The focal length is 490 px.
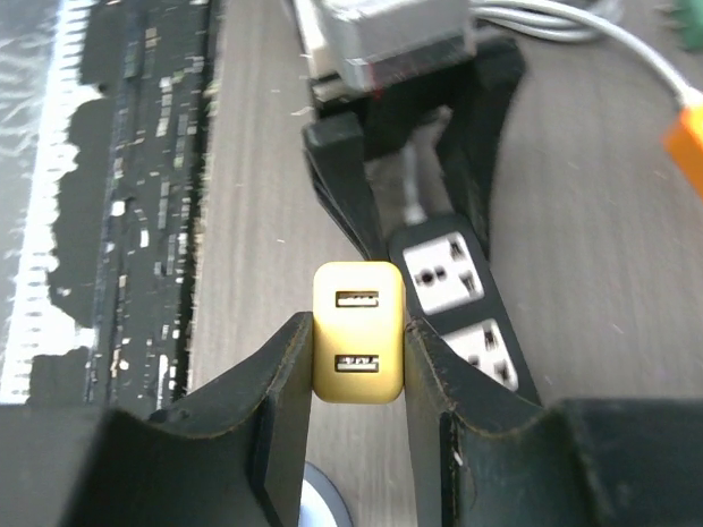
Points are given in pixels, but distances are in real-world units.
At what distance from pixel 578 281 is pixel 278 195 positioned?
0.20 meters

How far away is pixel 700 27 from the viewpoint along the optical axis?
29.7 cm

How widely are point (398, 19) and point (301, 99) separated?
9.06 inches

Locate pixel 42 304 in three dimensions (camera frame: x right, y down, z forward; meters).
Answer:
(-0.218, 0.029, 0.351)

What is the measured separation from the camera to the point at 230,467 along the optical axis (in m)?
0.06

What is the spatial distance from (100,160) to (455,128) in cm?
27.2

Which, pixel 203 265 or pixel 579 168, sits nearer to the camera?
pixel 579 168

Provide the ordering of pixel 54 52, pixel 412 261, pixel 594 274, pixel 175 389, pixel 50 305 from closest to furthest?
pixel 412 261 → pixel 594 274 → pixel 175 389 → pixel 50 305 → pixel 54 52

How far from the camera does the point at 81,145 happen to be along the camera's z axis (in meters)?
0.38

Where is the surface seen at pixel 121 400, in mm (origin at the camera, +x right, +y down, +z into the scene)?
(-152, 91, 327)

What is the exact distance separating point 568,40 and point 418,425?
0.31 meters

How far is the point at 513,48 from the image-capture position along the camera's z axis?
0.638 ft

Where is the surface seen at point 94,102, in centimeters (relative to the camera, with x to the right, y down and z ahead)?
(-19.8, -12.4, 38.3)

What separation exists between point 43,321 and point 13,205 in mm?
97

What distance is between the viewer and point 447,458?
0.08 meters

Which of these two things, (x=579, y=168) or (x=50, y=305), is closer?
(x=579, y=168)

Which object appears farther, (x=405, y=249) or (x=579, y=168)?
(x=579, y=168)

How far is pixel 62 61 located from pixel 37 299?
0.19 m

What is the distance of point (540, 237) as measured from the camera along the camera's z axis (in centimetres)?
30.5

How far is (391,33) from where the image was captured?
0.14 metres

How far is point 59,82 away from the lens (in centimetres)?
39.3

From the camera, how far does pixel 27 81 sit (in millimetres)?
399

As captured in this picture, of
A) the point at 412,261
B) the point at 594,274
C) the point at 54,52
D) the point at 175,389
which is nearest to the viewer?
the point at 412,261
